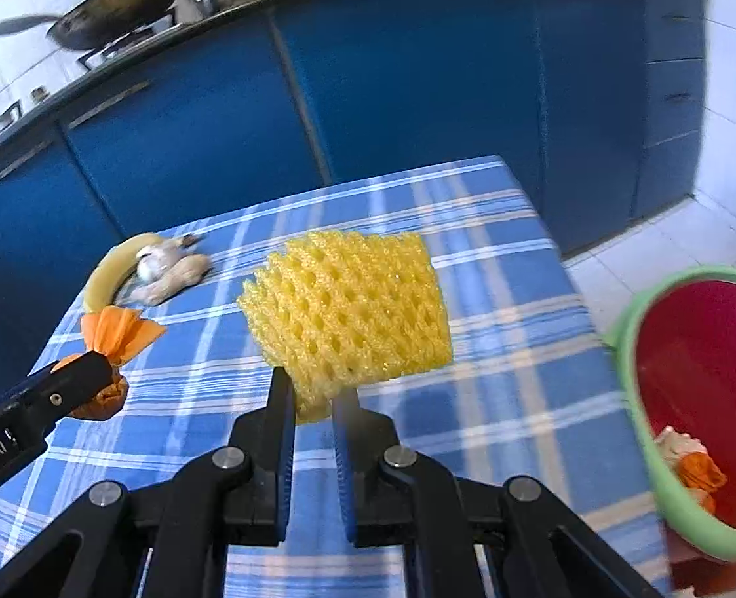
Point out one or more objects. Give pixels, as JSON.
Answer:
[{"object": "red bin", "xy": [735, 407]}, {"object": "yellow foam fruit net", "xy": [354, 315]}]

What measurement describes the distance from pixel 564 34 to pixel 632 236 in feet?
2.217

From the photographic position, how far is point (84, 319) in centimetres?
18.2

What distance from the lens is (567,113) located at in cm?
72.5

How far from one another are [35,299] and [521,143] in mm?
1057

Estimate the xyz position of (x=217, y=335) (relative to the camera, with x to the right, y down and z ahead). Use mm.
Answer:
(-126, 32, 323)

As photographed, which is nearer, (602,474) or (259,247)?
(602,474)

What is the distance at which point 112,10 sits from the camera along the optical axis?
0.478m

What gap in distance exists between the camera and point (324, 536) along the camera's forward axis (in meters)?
0.191

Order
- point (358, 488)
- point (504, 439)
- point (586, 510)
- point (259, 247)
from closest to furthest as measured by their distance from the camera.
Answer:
1. point (358, 488)
2. point (586, 510)
3. point (504, 439)
4. point (259, 247)

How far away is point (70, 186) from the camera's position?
52.3 centimetres

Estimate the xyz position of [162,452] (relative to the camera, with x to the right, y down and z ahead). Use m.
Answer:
(-0.143, 0.113, 0.246)

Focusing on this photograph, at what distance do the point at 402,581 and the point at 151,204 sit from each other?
654 millimetres

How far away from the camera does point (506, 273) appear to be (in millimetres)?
301

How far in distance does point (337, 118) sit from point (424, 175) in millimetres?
259

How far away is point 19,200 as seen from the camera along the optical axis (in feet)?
1.627

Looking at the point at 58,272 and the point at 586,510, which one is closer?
the point at 586,510

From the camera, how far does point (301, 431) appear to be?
0.242m
